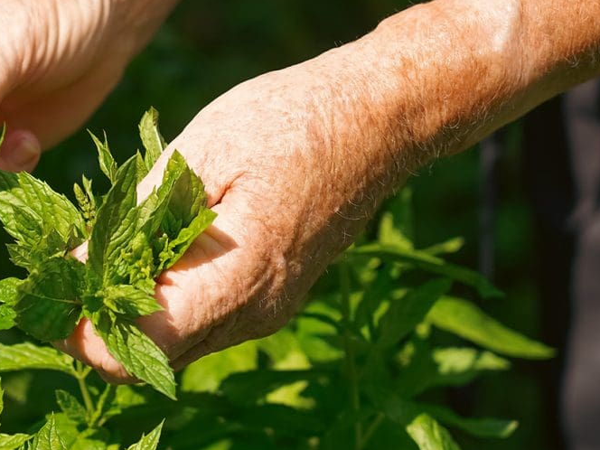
**How far does the picked mint sprig @ 108,251 lie from the point of view of this shot? (in cm)**
57.0 centimeters

